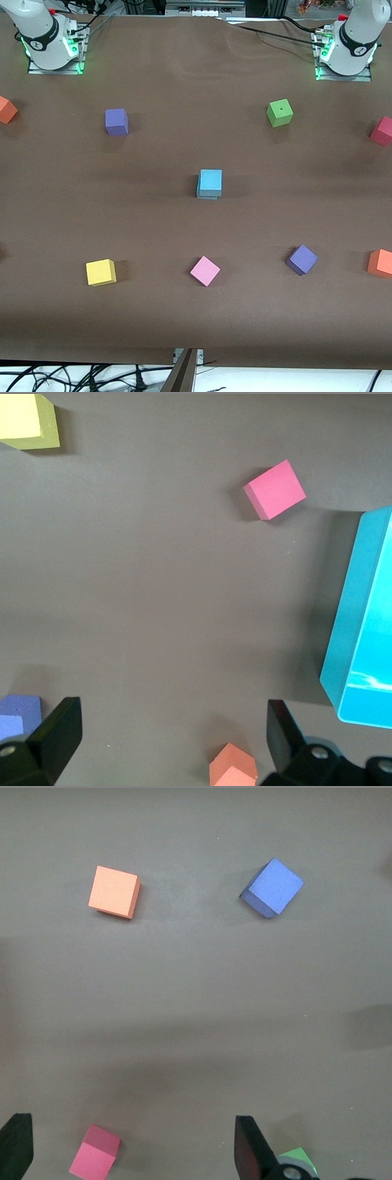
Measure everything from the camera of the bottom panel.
| the red block at (94, 1155) span across | 6.0 centimeters |
